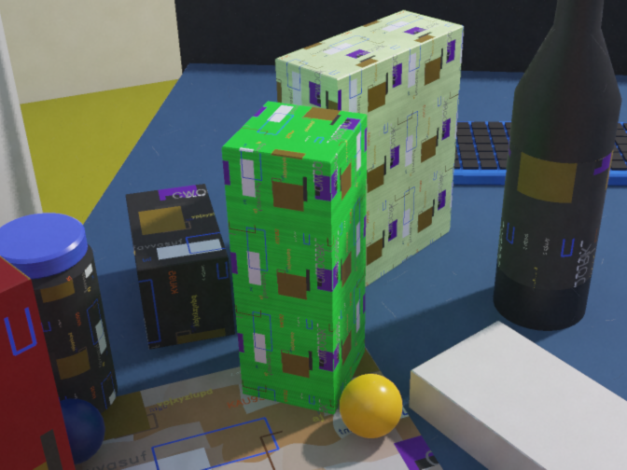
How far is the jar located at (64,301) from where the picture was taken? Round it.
57 cm
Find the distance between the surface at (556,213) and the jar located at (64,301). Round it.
35 cm
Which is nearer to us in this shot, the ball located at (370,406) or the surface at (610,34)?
The ball located at (370,406)
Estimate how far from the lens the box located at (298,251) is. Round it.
56 cm
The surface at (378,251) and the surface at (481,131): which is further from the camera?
The surface at (481,131)
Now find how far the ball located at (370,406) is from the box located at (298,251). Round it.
11 cm
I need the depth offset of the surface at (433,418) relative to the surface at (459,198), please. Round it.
-28 cm
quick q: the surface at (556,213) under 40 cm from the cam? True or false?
False
